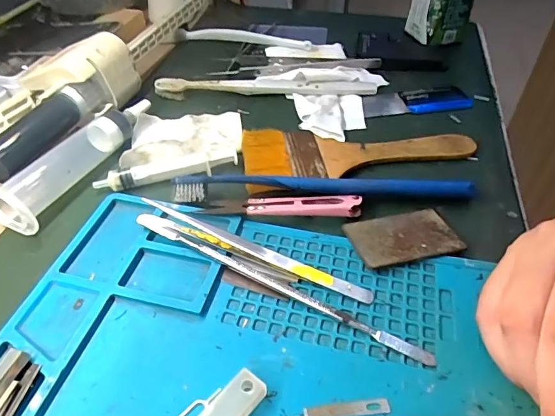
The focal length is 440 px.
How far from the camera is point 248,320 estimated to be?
0.216 m

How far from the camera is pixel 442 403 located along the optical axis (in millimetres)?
187

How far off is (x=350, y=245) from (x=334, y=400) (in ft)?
0.289

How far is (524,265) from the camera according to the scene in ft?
0.626

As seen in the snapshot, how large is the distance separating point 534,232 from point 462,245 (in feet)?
0.168

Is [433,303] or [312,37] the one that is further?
[312,37]

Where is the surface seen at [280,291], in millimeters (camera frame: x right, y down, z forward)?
(2, 42, 223)

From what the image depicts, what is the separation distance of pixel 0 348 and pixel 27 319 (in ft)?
0.054

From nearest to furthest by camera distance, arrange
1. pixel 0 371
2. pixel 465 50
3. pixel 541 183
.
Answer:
pixel 0 371 < pixel 465 50 < pixel 541 183

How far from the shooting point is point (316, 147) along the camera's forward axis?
0.310 m

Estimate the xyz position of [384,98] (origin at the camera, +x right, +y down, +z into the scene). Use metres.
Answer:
(0.089, -0.092, 0.366)

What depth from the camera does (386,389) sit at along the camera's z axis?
192 millimetres

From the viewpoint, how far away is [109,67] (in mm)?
327

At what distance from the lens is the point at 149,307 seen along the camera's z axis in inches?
8.61

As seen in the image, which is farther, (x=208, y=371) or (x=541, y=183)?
(x=541, y=183)

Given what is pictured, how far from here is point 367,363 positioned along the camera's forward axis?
20.0 centimetres

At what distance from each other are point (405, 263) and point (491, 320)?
0.185 feet

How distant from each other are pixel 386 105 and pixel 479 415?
0.798ft

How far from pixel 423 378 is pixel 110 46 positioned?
1.002ft

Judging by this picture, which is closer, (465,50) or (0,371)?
(0,371)

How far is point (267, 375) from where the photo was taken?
0.196m

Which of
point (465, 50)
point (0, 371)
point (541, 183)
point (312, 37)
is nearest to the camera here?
point (0, 371)

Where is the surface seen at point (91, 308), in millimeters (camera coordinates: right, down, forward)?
(-92, 50, 216)
